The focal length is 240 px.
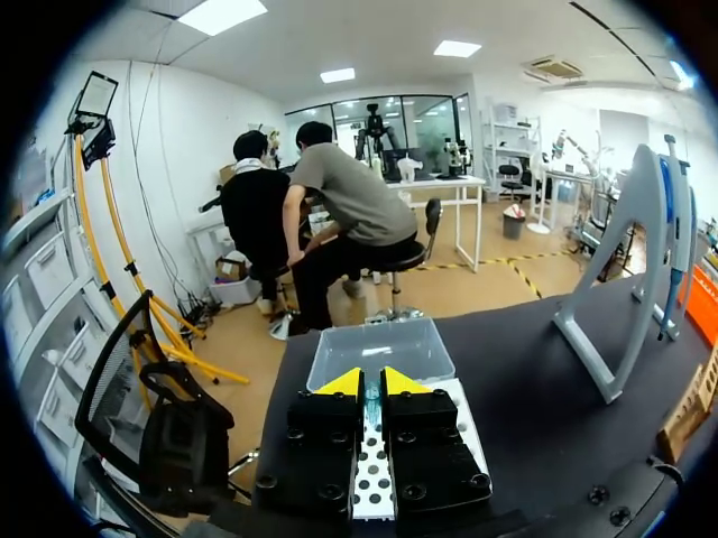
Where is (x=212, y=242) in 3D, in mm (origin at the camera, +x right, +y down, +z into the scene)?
(-1466, -353, 1834)

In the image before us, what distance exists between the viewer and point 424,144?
4.794 meters

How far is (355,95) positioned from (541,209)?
444.2 centimetres

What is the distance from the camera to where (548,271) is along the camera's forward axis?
166.7cm

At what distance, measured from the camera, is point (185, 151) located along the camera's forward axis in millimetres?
1609

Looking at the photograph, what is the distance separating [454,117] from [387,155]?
436.8cm

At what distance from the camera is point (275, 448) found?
189mm

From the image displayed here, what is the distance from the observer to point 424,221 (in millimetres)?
3007

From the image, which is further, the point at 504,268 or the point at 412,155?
the point at 504,268

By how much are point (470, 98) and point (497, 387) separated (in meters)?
5.162

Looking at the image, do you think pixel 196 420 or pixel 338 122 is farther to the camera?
pixel 338 122

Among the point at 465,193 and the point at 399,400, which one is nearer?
the point at 399,400

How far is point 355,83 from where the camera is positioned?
3748 millimetres

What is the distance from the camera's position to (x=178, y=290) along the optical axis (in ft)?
5.267

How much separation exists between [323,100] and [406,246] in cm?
513.6

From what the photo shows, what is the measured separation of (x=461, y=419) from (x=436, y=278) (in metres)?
1.749

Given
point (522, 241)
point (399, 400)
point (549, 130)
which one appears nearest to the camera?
point (399, 400)

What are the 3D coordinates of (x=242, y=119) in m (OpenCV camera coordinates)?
(-1.972, -2.487, 2.639)

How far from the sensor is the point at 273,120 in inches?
146.02

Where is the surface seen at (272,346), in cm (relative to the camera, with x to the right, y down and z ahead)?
(-63.8, 42.7, 140.4)

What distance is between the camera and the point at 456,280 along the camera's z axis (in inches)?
69.20

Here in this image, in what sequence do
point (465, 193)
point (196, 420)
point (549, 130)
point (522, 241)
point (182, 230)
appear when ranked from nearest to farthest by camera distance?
point (196, 420) < point (465, 193) < point (182, 230) < point (522, 241) < point (549, 130)

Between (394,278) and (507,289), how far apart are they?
943 millimetres
